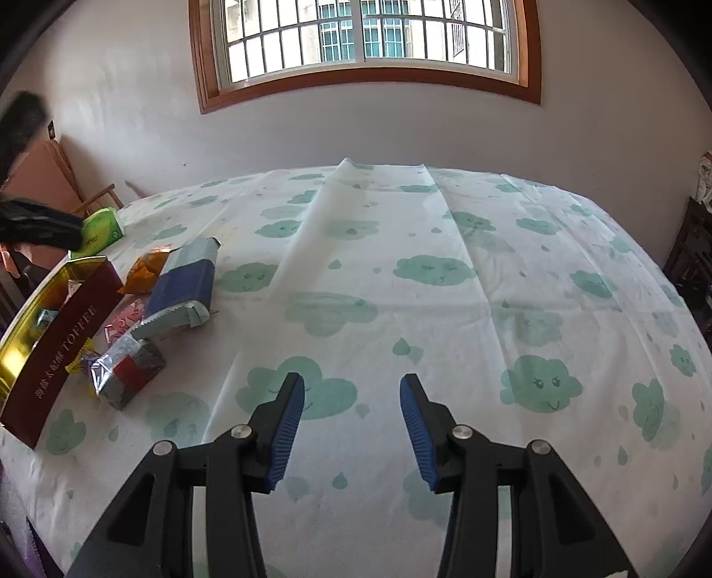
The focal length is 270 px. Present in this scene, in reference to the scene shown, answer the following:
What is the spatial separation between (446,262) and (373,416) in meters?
0.158

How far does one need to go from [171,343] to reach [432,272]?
22.6 centimetres

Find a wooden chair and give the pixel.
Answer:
(93, 200)

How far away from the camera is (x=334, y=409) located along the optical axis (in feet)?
0.474

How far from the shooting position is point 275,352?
0.576 ft

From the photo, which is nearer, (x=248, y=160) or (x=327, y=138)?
(x=327, y=138)

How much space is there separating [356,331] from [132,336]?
16.7cm

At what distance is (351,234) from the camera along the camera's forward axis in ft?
0.921

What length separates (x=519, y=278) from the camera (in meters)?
0.214

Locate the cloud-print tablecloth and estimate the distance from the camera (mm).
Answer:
(445, 289), 209 mm

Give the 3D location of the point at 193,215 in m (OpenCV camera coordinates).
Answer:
(-0.263, -0.155, 0.386)

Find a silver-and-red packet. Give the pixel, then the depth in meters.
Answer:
(127,371), 0.140 meters

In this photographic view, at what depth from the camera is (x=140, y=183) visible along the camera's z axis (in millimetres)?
1214

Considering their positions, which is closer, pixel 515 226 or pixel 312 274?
pixel 312 274

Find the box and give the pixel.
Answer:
(62,337)

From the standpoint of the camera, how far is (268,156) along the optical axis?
1089mm

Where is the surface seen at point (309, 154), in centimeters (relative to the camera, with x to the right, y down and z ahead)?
(-18.2, -68.1, 106.5)

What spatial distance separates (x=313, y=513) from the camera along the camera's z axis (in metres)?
0.102

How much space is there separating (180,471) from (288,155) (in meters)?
1.278

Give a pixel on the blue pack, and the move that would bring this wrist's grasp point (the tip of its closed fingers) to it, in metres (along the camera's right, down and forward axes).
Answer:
[182,284], offset (-0.128, -0.054, 0.051)

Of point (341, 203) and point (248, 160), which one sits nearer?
point (341, 203)

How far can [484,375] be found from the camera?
15.0cm
